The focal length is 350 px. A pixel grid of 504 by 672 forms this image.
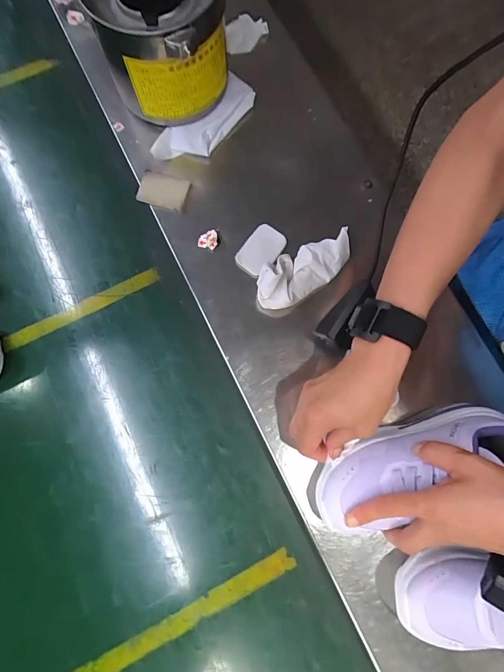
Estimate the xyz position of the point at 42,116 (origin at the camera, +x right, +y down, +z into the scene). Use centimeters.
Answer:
(-28.1, -29.3, 46.4)

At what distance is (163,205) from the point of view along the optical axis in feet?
1.325

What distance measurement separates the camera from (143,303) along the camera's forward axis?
0.417m

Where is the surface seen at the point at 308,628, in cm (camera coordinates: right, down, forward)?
(5.9, 30.5, 36.2)

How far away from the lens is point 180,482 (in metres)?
0.376

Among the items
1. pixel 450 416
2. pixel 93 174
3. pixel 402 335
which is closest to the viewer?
pixel 402 335

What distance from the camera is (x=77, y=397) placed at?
0.393 metres

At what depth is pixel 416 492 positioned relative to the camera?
281mm

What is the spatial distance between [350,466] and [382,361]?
0.362ft

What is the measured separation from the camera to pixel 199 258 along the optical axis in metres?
0.400

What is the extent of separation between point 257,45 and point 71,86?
249mm

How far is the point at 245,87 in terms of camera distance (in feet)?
1.402

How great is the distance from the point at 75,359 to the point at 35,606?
25.4cm

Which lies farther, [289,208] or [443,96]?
[443,96]

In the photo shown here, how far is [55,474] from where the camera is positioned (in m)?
0.379

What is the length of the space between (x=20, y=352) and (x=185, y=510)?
26.2 cm

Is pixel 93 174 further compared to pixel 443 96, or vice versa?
pixel 443 96

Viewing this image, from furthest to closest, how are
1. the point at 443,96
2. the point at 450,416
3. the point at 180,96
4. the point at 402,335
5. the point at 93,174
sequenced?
1. the point at 443,96
2. the point at 93,174
3. the point at 180,96
4. the point at 450,416
5. the point at 402,335

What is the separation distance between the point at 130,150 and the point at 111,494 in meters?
0.397

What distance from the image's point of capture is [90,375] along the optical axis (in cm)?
39.8

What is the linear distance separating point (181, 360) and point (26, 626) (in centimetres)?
30.5

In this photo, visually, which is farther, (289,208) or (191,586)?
(289,208)

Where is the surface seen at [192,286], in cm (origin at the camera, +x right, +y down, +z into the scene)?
(-6.6, -5.6, 38.9)
